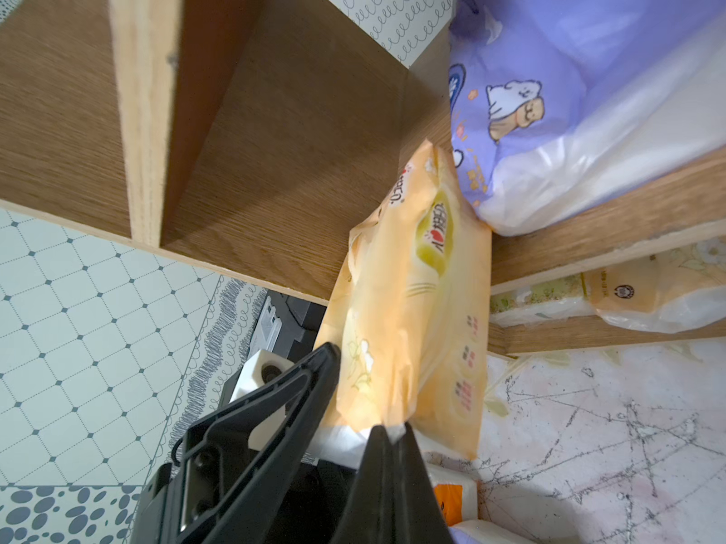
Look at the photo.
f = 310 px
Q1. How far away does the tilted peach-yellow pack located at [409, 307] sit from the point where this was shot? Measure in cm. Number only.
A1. 10.4

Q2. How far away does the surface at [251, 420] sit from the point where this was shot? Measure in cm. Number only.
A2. 14.3

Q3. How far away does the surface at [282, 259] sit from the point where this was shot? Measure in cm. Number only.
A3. 19.7

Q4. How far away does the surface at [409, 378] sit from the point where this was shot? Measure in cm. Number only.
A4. 9.4

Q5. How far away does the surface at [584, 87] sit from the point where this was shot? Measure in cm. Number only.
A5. 9.2

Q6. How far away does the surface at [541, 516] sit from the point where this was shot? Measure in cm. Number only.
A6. 24.8

